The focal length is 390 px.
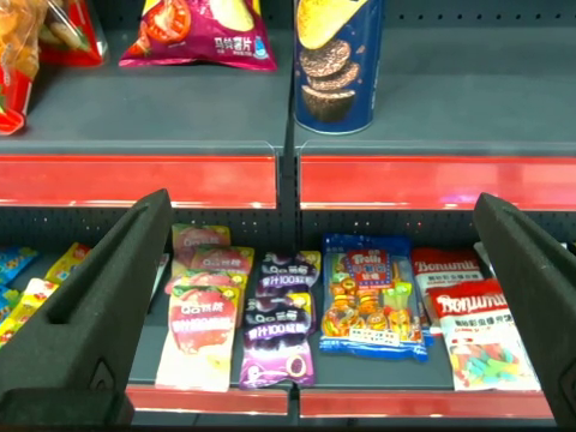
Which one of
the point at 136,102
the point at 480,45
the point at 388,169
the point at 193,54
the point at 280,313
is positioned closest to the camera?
the point at 388,169

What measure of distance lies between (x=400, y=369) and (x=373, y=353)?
0.046 m

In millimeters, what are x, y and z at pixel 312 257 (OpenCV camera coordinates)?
(47, 76, 717)

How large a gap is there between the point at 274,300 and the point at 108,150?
0.423 metres

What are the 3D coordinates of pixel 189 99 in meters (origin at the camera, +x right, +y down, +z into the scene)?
(-0.092, -0.110, 0.373)

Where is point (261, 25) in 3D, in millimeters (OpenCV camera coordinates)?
(-27, -198, 414)

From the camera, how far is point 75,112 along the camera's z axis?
361 mm

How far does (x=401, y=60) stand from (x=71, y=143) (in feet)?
1.123

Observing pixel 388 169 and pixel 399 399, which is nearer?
pixel 388 169

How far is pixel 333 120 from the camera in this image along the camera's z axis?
0.309 metres

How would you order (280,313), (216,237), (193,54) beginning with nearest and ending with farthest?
1. (193,54)
2. (280,313)
3. (216,237)

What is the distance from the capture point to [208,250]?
737 mm

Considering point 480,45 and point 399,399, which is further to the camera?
point 399,399

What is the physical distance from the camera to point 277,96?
374 millimetres

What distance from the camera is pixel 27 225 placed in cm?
80.9

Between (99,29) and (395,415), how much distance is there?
65.0 centimetres

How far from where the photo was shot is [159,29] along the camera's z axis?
403mm

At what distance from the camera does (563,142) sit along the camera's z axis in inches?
11.86

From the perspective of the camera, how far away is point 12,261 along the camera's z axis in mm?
770

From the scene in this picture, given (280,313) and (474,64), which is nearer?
(474,64)

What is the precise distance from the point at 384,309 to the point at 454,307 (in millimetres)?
111

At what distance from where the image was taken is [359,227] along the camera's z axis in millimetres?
745

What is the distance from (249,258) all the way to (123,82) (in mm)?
393
